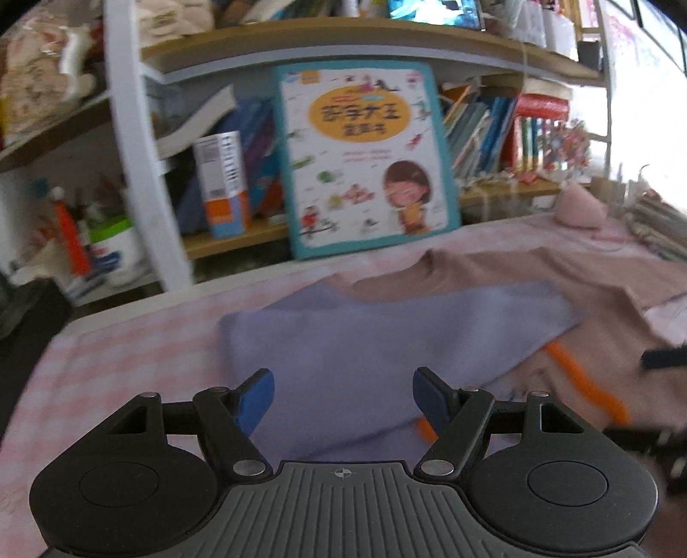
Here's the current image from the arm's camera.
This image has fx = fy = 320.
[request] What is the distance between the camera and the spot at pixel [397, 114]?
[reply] 40.6 cm
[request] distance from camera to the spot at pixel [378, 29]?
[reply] 33.6 cm
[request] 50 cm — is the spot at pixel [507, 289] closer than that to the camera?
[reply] yes
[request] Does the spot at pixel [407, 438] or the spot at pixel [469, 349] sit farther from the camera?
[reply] the spot at pixel [469, 349]
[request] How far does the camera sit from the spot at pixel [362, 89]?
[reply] 39.1 cm
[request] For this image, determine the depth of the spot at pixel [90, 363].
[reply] 27.5 cm
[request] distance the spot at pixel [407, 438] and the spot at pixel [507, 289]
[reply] 19.8 cm
